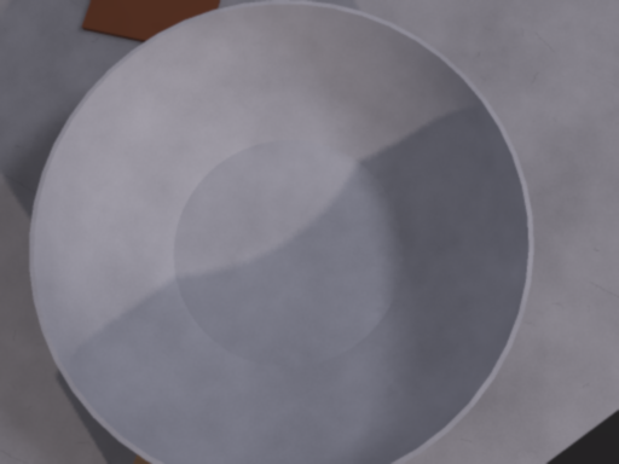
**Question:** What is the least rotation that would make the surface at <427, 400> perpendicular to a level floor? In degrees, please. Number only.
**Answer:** 32

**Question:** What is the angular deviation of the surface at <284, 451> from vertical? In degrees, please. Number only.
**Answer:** 34

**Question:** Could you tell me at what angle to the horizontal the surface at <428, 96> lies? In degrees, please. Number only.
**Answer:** 63

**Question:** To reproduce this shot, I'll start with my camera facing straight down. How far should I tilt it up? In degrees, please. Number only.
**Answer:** 12

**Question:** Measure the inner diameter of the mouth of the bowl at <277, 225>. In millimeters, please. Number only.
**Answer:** 206

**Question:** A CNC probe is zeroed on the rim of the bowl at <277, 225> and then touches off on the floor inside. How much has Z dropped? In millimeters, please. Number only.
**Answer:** 57

